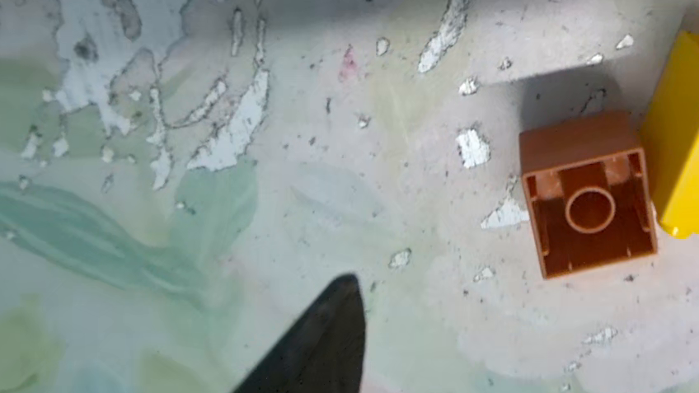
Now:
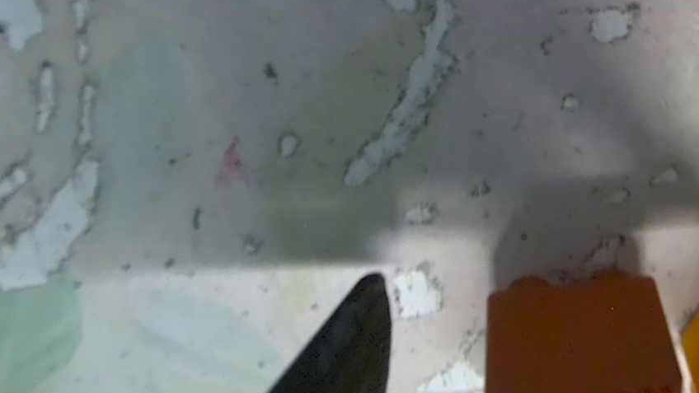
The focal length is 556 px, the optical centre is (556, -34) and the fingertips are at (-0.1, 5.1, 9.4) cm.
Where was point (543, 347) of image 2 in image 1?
[552, 148]
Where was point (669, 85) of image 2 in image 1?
out of view
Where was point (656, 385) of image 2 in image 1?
[624, 154]
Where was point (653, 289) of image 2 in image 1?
[626, 115]
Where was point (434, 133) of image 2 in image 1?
[472, 27]
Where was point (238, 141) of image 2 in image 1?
[351, 47]
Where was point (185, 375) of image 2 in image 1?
[325, 227]
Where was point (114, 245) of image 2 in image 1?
[278, 131]
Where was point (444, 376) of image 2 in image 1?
[498, 212]
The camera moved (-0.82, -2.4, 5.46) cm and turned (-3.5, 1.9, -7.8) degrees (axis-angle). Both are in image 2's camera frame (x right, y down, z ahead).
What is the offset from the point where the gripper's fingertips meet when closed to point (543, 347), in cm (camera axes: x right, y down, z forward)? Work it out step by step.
Same point in image 1: (552, 148)
Lens distortion: small
Without the rotation = (552, 148) rotated by (3.5, -1.9, 7.8) degrees = (512, 108)
Parallax in y = 108 - 347 = -239 px
Pixels from centre = 108 - (-34) = 142 px
Depth = (focal length * move down - pixels from centre * move ahead) / parallax = (556 * (-2.4) - 142 * 5.46) / (-239) = (-1334.4 - 775.32) / (-239) = -2109.72 / (-239) = 8.8 cm
Right of the camera ~ -0.2 cm
Down from the camera ~ 5.6 cm
From the fingertips = (right, down, depth) - fingertips = (-0.2, 5.6, 8.8) - (-0.1, 5.1, 9.4) = (-0.1, 0.5, -0.6) cm
If I closed now, would that point be between the fingertips? yes
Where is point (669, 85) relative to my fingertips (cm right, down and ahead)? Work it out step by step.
Same point in image 1: out of view, so can't triangulate
Depth ~ 9.6 cm
Right of the camera ~ 2.0 cm
Down from the camera ~ 1.9 cm
From the fingertips = (right, down, depth) - fingertips = (2.0, 1.9, 9.6) - (-0.1, 5.1, 9.4) = (2.1, -3.2, 0.2) cm
If I closed now, would that point be between the fingertips? no
